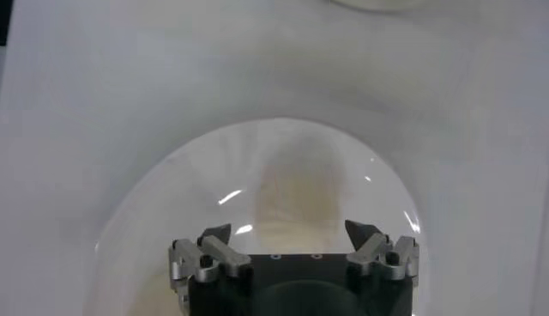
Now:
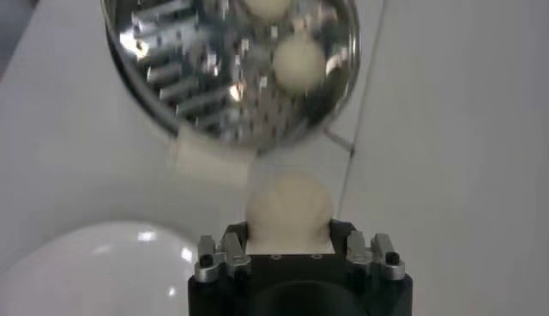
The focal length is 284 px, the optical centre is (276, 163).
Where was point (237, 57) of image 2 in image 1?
out of view
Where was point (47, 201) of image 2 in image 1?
[146, 102]
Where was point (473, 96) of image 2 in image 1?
out of view
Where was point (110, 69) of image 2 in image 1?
out of view
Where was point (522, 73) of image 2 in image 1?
out of view
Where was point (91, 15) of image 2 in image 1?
out of view
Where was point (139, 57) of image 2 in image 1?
out of view
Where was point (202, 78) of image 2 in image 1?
out of view
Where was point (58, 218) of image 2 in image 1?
[168, 129]
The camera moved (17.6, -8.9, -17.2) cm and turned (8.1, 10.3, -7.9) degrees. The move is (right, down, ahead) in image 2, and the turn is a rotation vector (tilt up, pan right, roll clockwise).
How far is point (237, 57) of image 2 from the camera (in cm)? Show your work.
In image 1: out of view, so can't triangulate
Depth by eye ≈ 36.8 cm
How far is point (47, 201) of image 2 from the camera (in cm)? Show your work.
In image 1: (146, 102)
Lens distortion: small
Corrected for the turn = (146, 102) rotated by (-8.1, -10.3, 7.9) degrees = (91, 117)
Disparity in y = 117 − 201 = -84 px
Pixels from centre = 117 − 163 = -46 px
Depth = (focal length × move down − pixels from centre × move ahead) ÷ disparity = (284 × (-8.9) − (-46) × (-17.2)) ÷ (-84) = (-2527.6 − 791.2) ÷ (-84) = -3318.8 ÷ (-84) = 39.5 cm
